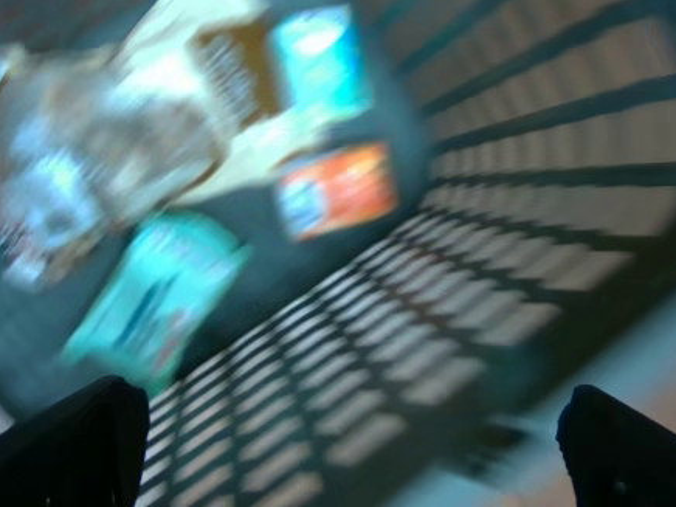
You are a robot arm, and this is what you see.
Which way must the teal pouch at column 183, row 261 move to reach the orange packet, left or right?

Right.

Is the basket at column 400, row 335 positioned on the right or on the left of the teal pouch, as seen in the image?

Right.

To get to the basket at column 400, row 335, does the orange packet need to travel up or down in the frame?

Down.

